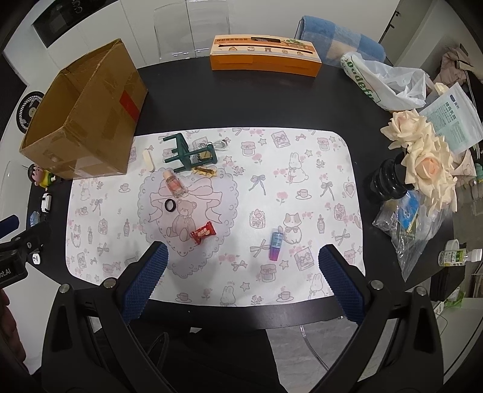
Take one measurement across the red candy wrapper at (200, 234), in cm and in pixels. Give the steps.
Physical span ~ 4.5 cm
Edge pixels: (193, 239), (212, 227)
Span in pixels = sqrt((212 - 193)**2 + (239 - 227)**2) = 22 px
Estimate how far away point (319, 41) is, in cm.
53.8
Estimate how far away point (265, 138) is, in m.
0.424
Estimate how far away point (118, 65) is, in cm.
28.8
